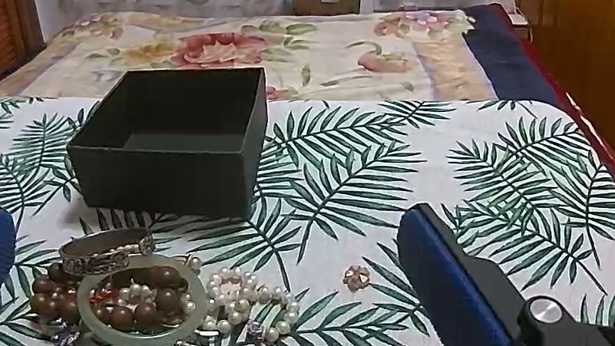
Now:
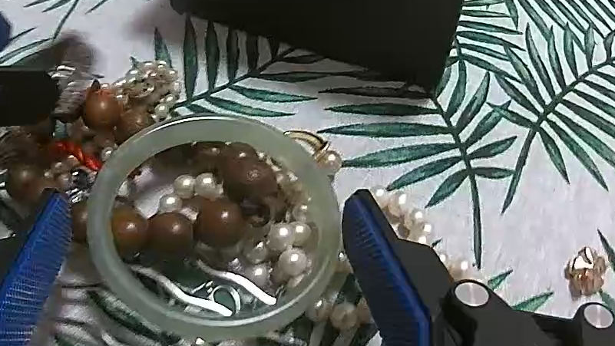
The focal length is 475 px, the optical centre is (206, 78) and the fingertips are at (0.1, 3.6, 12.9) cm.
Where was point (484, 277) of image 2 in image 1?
[292, 296]
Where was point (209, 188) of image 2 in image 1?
[139, 289]
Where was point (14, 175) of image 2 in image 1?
[35, 301]
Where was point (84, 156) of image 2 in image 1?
[68, 286]
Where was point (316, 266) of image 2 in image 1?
[198, 308]
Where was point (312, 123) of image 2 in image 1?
[182, 249]
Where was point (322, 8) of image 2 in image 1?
[172, 189]
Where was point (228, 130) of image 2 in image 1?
[138, 255]
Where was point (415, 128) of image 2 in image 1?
[240, 238]
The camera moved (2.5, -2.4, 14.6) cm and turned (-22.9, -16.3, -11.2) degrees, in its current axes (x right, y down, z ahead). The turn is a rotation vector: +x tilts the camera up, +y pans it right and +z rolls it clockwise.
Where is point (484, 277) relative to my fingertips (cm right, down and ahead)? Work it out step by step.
In image 1: (292, 296)
Lens distortion: large, but it has little effect on this depth
With the camera's turn undone = (292, 296) rotated by (22.9, 16.3, 11.2) degrees = (400, 126)
Shift in y = 126 - 277 = -151 px
Pixels from centre = 126 - 78 = 48 px
Depth = (focal length × move down - pixels from centre × move ahead) / shift = (475 × (-2.4) - 48 × 14.6) / (-151) = (-1140 - 700.8) / (-151) = -1840.8 / (-151) = 12.2 cm
Right of the camera ≈ 8.8 cm
Down from the camera ≈ 6.3 cm
From the fingertips = (right, down, depth) - fingertips = (8.8, 6.3, 12.2) - (0.1, 3.6, 12.9) = (8.7, 2.7, -0.7) cm
If I closed now, would that point be between the fingertips? no
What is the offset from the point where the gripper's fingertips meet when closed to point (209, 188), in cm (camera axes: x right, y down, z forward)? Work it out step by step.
In image 1: (139, 289)
Lens distortion: too large to triangulate
Estimated depth ≈ 14.3 cm
Right of the camera = (x - centre x) × depth / focal length = (209 - 206) × 14.3 / 475 = 0.1 cm
Down from the camera = (y - centre y) × depth / focal length = (188 - 78) × 14.3 / 475 = 3.3 cm
From the fingertips = (right, down, depth) - fingertips = (0.1, 3.3, 14.3) - (0.1, 3.6, 12.9) = (0.0, -0.3, 1.4) cm
If I closed now, would that point be between the fingertips? maybe
